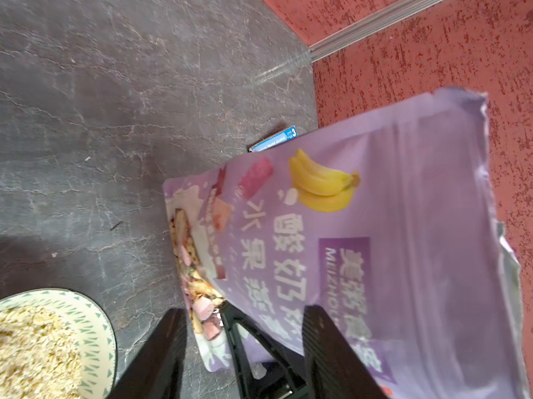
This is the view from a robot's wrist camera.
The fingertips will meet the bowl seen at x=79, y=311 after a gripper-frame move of 12.6 cm left, 10.2 cm down and 7.9 cm forward.
